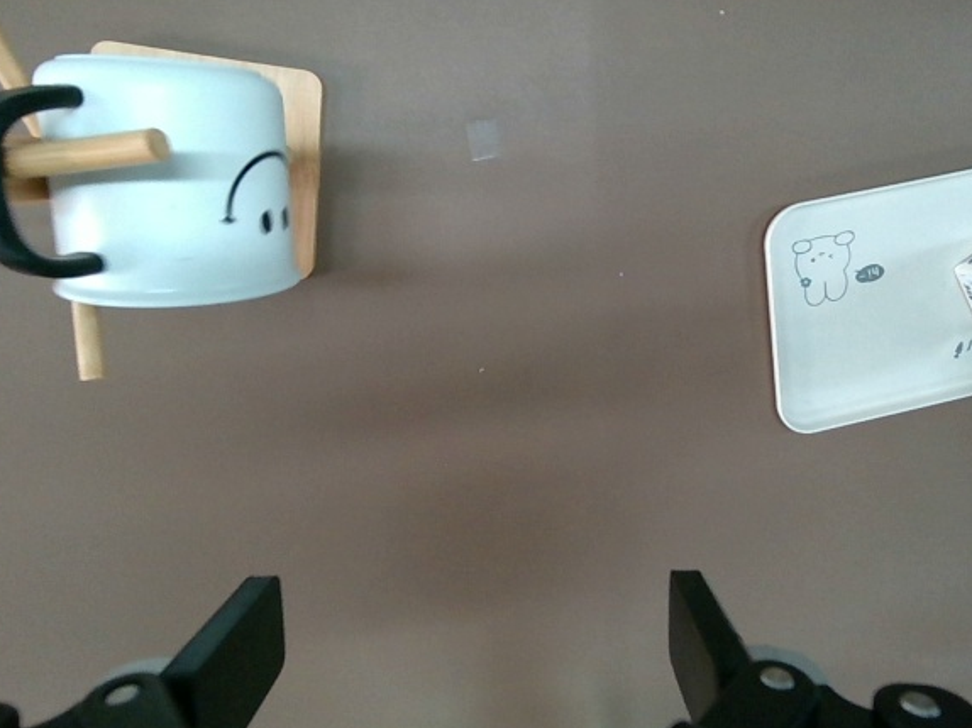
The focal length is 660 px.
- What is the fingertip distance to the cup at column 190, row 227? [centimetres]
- 17.1 centimetres
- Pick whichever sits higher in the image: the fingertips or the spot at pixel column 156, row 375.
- The spot at pixel column 156, row 375
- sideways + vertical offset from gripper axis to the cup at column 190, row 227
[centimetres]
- Left 11.2 centimetres; up 9.7 centimetres
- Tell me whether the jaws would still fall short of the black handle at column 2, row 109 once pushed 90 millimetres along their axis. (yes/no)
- No
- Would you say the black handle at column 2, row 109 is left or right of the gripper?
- Left
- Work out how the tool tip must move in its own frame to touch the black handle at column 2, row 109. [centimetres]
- Left 15.4 centimetres; up 13.1 centimetres; forward 5.3 centimetres
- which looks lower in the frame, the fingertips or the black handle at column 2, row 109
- The fingertips
